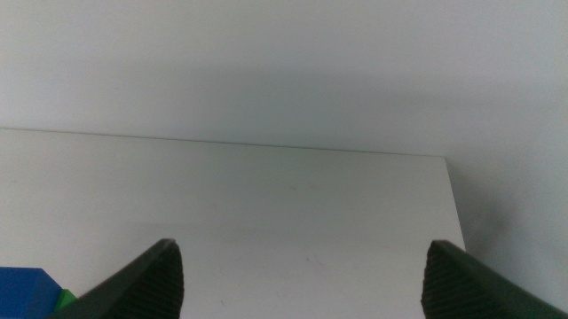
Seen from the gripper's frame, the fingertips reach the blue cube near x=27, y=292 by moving 10.1 in to the left, 7.3 in down and 8.6 in forward.
